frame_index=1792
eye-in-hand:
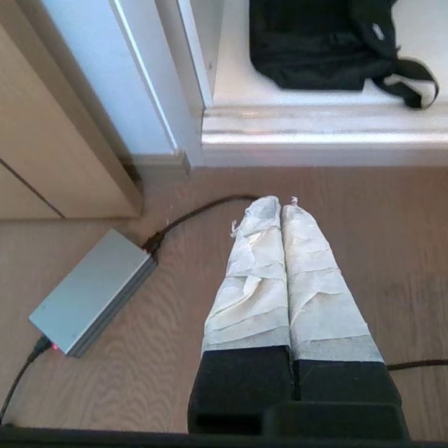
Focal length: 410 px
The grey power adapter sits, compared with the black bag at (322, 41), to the left in the photo.
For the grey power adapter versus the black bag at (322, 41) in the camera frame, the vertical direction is down.
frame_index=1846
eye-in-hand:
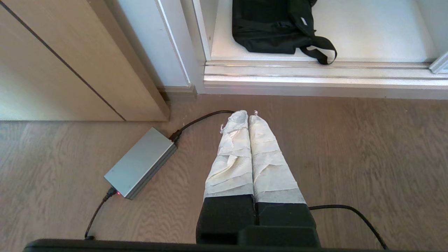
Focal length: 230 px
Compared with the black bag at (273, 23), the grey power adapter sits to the left in the photo.
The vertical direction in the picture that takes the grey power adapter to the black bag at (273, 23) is up.
